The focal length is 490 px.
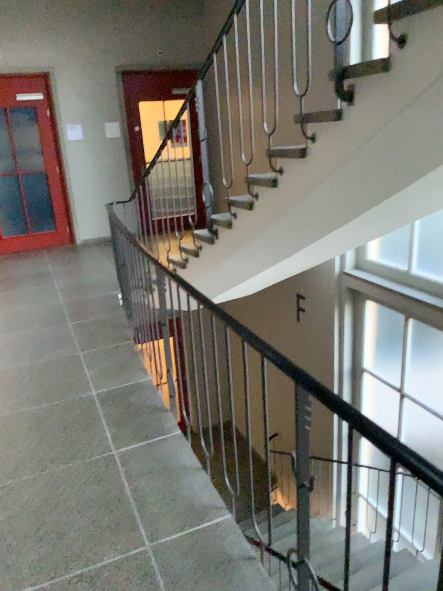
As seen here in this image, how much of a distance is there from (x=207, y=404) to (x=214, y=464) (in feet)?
1.02

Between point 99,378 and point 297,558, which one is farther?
point 99,378

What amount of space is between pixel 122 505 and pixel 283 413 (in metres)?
1.17

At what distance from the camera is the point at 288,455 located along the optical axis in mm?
1395

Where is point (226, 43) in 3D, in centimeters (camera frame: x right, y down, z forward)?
(3, -141, 281)

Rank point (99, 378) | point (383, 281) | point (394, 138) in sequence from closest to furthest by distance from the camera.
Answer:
point (394, 138) < point (99, 378) < point (383, 281)

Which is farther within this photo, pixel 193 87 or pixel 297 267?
pixel 297 267

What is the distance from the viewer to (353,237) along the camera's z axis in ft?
10.9

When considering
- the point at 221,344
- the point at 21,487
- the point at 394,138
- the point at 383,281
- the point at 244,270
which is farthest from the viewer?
the point at 383,281

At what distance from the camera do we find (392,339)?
16.1 ft

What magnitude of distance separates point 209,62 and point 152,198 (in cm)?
147

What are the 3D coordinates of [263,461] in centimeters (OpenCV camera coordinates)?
(13, 51, 146)

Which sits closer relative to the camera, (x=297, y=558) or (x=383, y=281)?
(x=297, y=558)

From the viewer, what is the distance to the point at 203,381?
210 cm

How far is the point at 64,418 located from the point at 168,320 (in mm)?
956

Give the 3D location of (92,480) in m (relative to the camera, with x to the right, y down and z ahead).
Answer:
(-0.61, 0.91, 2.34)

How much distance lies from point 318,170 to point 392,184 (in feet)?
1.16

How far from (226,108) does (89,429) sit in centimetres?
203

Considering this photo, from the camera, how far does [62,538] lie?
79.4 inches

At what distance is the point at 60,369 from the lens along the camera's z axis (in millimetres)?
3520

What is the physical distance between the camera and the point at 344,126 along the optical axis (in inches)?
83.1

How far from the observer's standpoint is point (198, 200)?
357 cm

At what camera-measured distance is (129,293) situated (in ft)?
12.4
